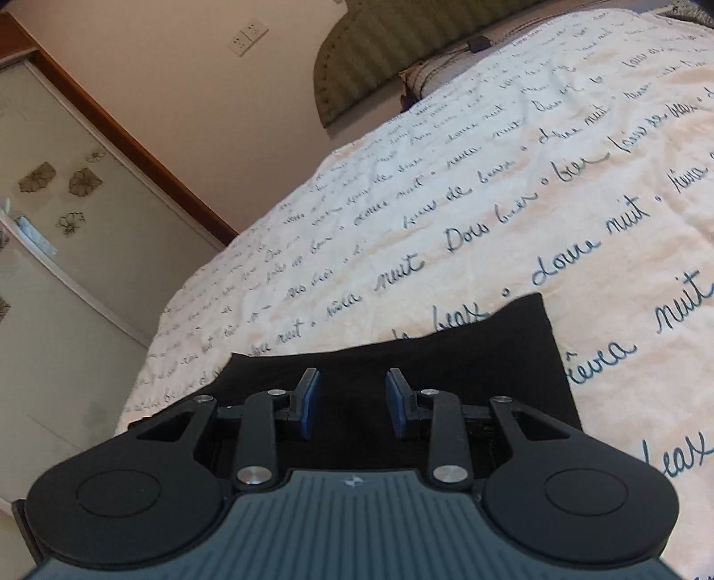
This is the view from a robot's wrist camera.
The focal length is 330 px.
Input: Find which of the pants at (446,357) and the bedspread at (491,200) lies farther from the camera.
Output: the bedspread
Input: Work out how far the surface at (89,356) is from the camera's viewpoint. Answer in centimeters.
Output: around 83.4 centimeters
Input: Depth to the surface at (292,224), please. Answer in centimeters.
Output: around 53.2 centimeters
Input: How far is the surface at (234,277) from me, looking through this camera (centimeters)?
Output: around 57.3 centimeters
